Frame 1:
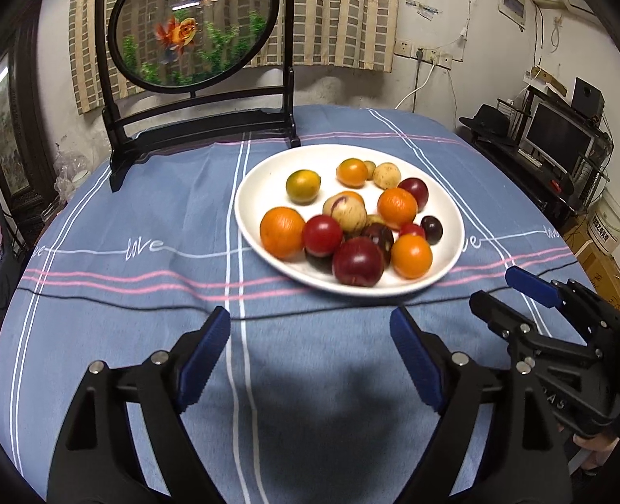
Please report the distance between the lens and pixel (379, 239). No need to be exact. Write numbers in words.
Twenty centimetres.

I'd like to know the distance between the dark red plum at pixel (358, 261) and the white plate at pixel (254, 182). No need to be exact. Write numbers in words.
Seventeen centimetres.

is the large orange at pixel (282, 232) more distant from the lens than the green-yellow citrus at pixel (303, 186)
Nope.

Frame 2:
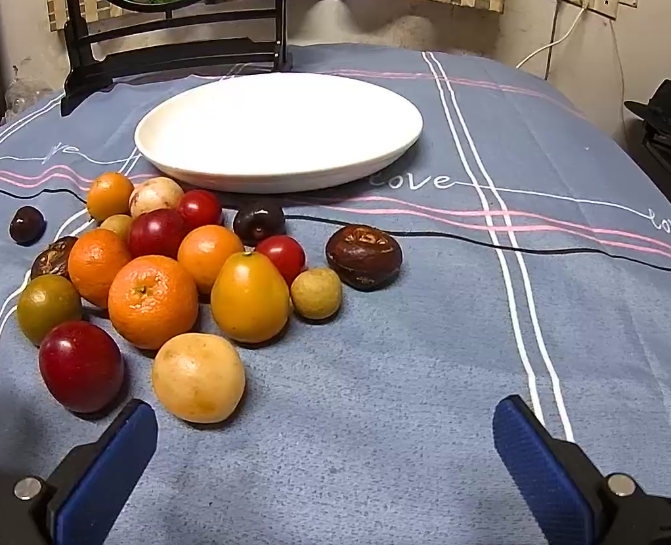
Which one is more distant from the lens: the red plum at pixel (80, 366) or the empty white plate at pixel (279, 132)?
The empty white plate.

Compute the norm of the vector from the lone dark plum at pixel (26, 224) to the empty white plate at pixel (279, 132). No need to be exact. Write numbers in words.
Twenty-four centimetres.

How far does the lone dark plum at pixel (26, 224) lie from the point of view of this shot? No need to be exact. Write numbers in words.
Twenty-four centimetres.

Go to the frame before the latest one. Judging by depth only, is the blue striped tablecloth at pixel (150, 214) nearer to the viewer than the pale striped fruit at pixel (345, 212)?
Nope.

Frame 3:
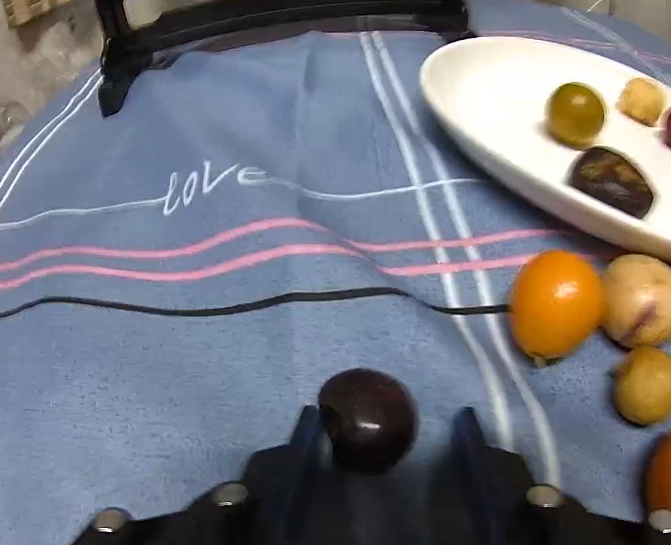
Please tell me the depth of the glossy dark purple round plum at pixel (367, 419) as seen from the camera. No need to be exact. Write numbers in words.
Eleven centimetres.

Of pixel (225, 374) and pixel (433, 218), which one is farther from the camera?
Pixel (433, 218).

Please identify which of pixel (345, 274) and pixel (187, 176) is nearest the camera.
Pixel (345, 274).

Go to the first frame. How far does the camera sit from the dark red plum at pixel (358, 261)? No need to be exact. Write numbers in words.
Seventeen centimetres.

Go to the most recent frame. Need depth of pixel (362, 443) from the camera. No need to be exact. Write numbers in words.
Ten centimetres.

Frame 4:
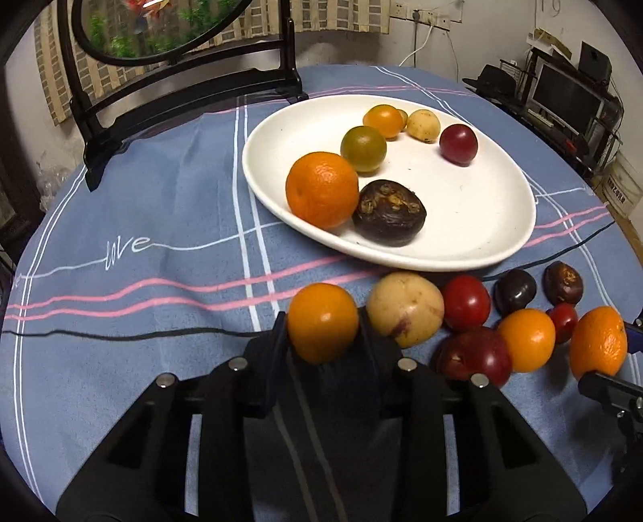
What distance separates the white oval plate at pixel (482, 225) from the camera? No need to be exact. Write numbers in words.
Sixteen centimetres.

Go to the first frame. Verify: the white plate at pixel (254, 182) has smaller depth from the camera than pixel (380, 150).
Yep.

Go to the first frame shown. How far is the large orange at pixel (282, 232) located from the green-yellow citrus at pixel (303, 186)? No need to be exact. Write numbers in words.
Nine centimetres.

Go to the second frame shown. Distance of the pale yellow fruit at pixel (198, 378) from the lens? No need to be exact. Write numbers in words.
Fourteen centimetres.

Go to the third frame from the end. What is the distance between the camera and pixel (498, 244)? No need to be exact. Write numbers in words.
Twenty-five centimetres.

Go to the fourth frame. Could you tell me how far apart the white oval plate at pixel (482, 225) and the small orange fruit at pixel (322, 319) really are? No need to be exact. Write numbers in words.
Fifteen centimetres.

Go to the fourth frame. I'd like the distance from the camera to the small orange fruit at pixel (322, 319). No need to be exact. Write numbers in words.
Ten centimetres.

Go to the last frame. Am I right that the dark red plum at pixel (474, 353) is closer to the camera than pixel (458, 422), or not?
Nope.

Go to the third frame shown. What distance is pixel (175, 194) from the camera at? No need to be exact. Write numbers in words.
Twenty-one centimetres.

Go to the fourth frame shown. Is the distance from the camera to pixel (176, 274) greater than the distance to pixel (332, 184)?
Yep.

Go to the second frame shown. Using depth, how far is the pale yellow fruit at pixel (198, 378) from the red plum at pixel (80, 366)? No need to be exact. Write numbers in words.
Five centimetres.

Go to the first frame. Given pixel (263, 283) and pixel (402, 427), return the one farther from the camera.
Pixel (263, 283).

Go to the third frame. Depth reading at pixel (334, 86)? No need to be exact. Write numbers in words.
Twenty-eight centimetres.

